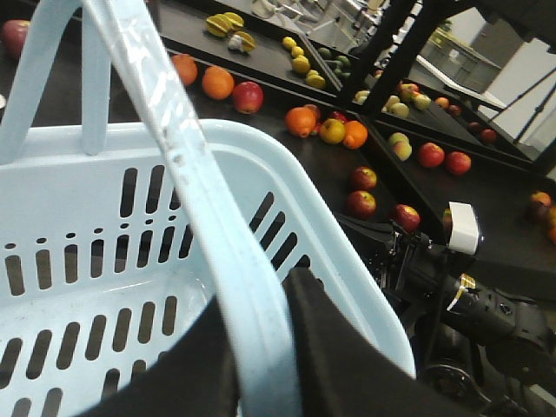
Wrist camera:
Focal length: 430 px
Input: How wide must the gripper open to fit around the orange at (219, 82)?
Output: 0.090 m
Input: I'm trying to tell which is farther from the camera, the handle at (249, 294) or the red apple at (458, 161).
Output: the red apple
